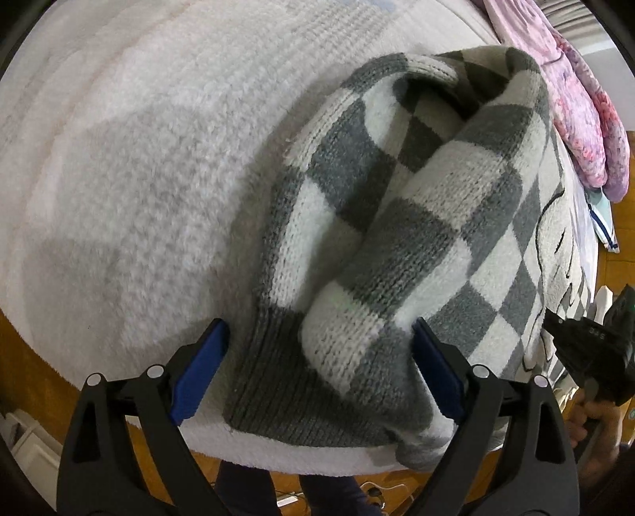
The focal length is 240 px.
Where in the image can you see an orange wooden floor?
(24, 357)

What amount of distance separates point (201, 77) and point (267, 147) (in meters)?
0.06

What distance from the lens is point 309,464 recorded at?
0.12 m

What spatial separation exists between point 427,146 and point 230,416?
0.607ft

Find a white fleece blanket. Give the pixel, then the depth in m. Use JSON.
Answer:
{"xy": [139, 158], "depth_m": 0.086}

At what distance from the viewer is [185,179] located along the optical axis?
95 mm

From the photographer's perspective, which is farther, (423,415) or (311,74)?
(311,74)

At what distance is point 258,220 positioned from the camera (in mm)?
107

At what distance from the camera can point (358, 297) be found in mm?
87

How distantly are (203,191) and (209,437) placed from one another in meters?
0.13

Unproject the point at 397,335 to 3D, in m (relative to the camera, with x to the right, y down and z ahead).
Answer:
(0.030, 0.029, 0.085)

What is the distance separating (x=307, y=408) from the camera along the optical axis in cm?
10.3

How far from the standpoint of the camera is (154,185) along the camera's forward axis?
9.0cm

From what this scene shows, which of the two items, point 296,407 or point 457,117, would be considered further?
point 457,117

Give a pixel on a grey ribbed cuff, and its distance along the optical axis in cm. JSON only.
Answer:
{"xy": [274, 381], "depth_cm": 10.0}

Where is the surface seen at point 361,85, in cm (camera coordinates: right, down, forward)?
(2.1, -8.3, 9.3)

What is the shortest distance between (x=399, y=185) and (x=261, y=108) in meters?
0.08

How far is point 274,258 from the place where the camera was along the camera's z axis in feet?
0.32

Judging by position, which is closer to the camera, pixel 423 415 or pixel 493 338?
pixel 423 415

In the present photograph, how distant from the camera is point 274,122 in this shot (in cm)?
10.7
